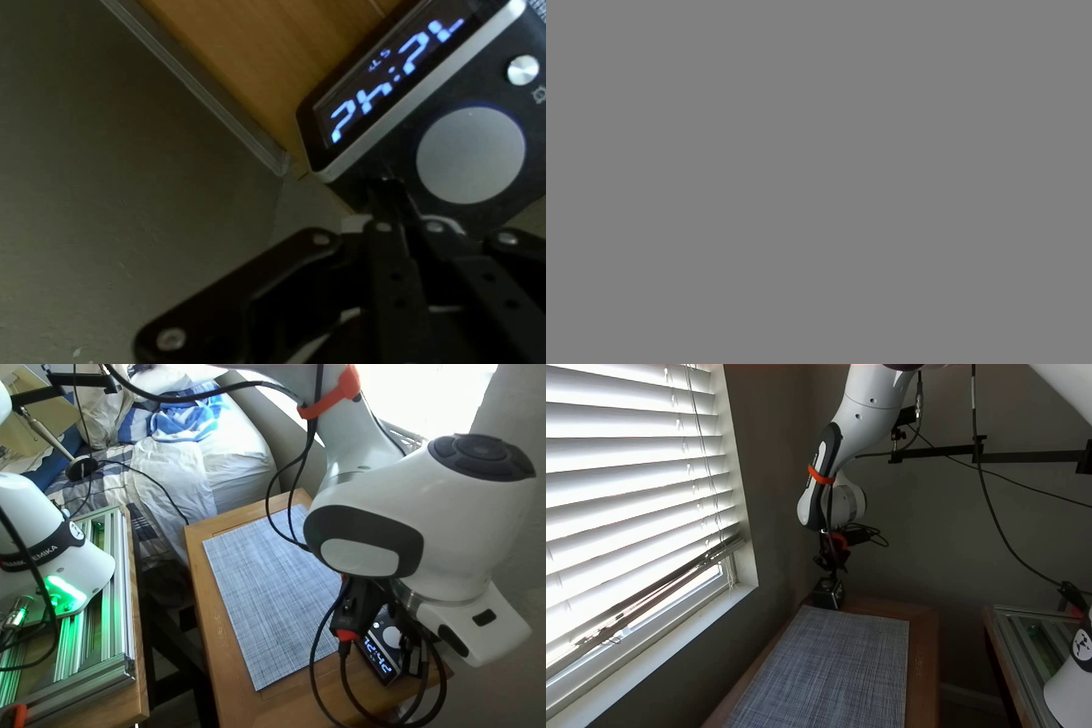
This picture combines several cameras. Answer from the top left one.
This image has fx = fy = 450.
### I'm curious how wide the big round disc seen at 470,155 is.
Just about 3.9 centimetres.

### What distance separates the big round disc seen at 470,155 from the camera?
I'd estimate 16.5 centimetres.

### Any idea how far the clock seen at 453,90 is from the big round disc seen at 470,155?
About 2.6 centimetres apart.

